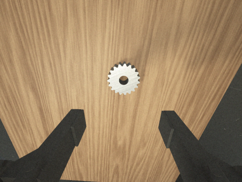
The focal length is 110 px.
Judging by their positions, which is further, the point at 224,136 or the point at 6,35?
the point at 224,136

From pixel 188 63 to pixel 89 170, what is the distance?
34.8 centimetres

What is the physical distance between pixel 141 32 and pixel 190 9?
0.068 metres

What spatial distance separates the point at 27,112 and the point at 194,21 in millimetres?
325

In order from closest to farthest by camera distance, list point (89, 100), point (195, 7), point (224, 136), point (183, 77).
point (195, 7)
point (183, 77)
point (89, 100)
point (224, 136)

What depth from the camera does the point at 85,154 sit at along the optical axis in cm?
26.9

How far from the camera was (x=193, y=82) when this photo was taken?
0.185 m

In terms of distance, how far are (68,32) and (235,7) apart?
0.227m

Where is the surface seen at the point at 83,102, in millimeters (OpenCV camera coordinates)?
(-71, 22, 205)

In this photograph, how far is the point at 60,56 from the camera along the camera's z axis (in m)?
0.169

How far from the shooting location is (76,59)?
171 millimetres

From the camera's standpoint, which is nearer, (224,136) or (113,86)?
(113,86)

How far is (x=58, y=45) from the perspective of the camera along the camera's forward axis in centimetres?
16.3

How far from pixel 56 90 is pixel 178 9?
22.4 centimetres

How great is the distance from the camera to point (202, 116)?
0.215 m

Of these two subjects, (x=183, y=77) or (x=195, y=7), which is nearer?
(x=195, y=7)

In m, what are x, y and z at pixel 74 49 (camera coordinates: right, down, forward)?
(-0.071, -0.063, 0.165)

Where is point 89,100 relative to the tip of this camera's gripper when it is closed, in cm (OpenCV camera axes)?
(-6.0, -0.6, 10.8)

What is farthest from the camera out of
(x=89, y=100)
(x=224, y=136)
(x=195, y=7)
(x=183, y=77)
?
(x=224, y=136)

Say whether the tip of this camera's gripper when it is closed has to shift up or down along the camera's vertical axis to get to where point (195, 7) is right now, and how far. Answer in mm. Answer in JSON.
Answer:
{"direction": "up", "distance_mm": 133}

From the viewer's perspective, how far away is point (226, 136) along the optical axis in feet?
0.783

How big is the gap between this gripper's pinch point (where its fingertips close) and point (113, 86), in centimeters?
8.1

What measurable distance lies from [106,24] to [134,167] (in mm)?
334

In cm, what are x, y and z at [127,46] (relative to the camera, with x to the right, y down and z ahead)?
(0.9, -6.7, 16.2)

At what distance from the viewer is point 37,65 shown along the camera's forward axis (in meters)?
0.175

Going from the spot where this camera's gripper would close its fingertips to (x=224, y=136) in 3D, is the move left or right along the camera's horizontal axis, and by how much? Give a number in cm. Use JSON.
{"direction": "right", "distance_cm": 22.8}

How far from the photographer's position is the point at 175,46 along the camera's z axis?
6.35 inches
